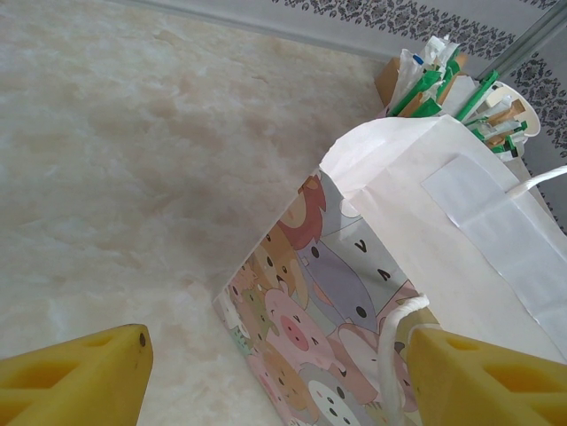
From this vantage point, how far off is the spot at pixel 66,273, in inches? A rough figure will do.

Depth: 13 inches.

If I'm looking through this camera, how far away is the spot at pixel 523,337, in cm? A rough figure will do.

Roughly 24 centimeters.

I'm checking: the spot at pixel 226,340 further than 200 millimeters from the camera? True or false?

true

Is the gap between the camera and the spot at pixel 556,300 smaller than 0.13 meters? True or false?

false

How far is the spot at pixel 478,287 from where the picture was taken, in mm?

About 248 millimeters from the camera.

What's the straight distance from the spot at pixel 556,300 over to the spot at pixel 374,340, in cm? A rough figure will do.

Close to 13 centimeters.

